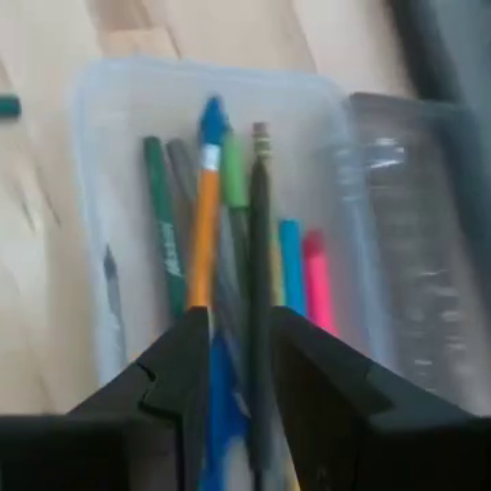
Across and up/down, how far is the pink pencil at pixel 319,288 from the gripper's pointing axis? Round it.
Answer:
Shift 5 cm right and 4 cm down.
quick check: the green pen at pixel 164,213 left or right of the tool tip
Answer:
Left for the green pen at pixel 164,213.
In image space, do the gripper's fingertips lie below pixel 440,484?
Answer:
No.
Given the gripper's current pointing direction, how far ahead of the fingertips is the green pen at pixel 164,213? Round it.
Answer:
Still 8 cm.
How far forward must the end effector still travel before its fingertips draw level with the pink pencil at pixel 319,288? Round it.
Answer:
Estimated 10 cm.
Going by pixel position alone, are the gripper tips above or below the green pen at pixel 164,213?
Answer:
The gripper tips appear below the green pen at pixel 164,213 in the picture.
